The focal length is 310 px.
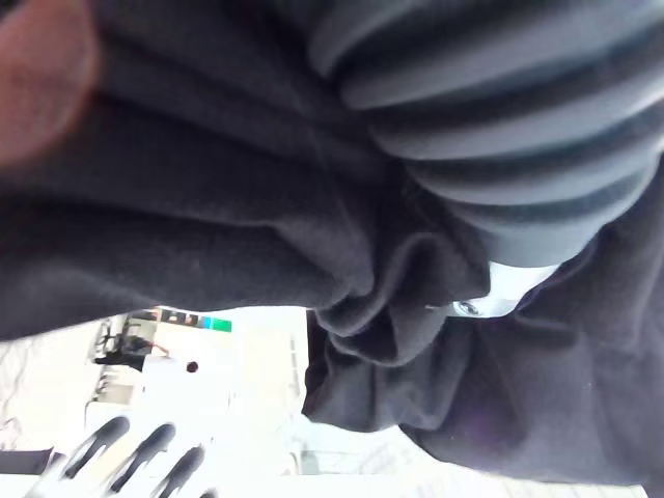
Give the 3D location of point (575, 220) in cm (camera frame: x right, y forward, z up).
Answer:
(4.9, 6.6, 0.8)

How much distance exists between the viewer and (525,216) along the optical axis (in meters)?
0.068

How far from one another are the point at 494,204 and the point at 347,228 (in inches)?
1.29

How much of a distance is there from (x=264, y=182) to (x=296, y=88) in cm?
1.8

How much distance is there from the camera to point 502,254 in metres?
0.078

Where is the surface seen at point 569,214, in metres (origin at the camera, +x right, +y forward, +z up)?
(0.047, 0.065, 0.009)

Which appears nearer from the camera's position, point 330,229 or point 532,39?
point 532,39

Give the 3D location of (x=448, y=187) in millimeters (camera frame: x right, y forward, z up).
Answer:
(23, 67, 15)

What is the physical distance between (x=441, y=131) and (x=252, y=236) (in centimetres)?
3.9

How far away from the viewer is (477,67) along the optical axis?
48 millimetres

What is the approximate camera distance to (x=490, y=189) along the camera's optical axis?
0.065 metres

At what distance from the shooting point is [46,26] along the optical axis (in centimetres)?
4.6

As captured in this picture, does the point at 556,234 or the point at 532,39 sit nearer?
the point at 532,39

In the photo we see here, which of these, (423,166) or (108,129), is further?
(423,166)

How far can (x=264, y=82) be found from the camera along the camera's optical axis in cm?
5.4

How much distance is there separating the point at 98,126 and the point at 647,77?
3.36 inches

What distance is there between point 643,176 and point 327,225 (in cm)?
6.2

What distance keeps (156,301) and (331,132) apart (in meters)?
0.049

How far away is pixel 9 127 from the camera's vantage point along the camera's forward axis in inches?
1.76

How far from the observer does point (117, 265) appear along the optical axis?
53 millimetres

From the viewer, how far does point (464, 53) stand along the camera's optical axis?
47 millimetres
